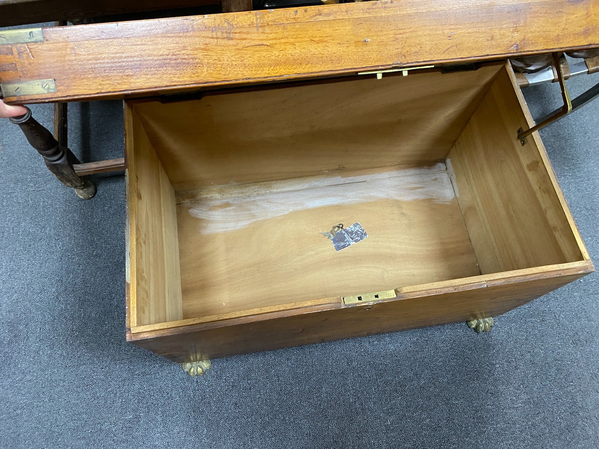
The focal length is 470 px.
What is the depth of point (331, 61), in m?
0.88
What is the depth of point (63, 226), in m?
1.33
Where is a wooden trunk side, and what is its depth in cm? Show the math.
Location: (354, 319)
Edge pixels: (131, 340), (591, 269)
Apparent size = sqrt((591 - 131)^2 + (340 - 269)^2) = 465 px
True size ≈ 92.2 cm
Depth = focal length * true size / apparent size = 470 * 92.2 / 465 = 93.2 cm
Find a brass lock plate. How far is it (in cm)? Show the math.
Location: (369, 297)
Edge pixels: (343, 300), (395, 293)
Apparent size = sqrt((395 - 343)^2 + (300 - 293)^2) = 52 px
True size ≈ 9.4 cm
Depth = focal length * true size / apparent size = 470 * 9.4 / 52 = 85.0 cm
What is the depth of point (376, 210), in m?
1.26
